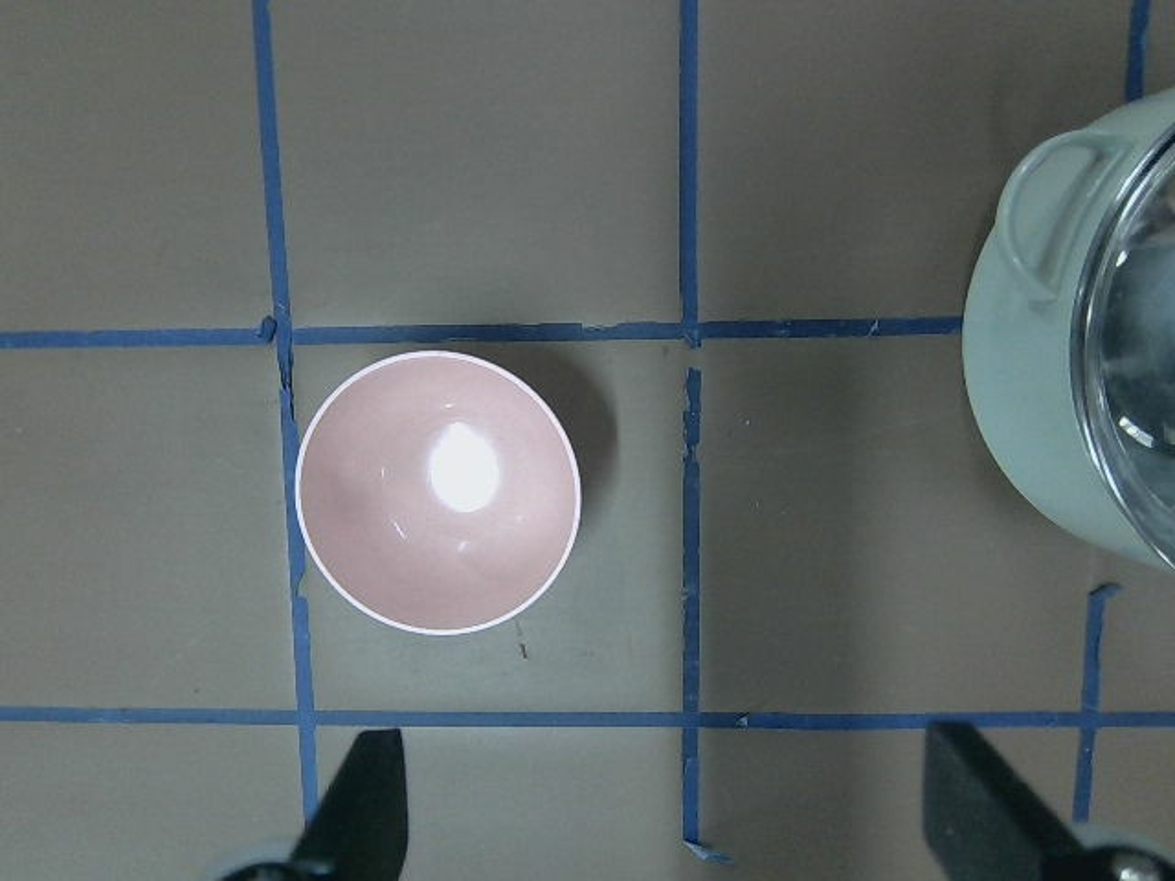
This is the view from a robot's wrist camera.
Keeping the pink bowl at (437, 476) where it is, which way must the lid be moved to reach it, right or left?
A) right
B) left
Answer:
B)
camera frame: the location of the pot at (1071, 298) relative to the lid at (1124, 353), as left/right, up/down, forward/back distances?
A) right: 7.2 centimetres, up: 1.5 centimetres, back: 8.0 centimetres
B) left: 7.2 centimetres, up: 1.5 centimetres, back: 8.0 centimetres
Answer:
B)
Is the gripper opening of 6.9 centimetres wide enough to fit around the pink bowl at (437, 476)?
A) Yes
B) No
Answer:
B)
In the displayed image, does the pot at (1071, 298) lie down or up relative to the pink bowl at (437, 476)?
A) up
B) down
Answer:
A)
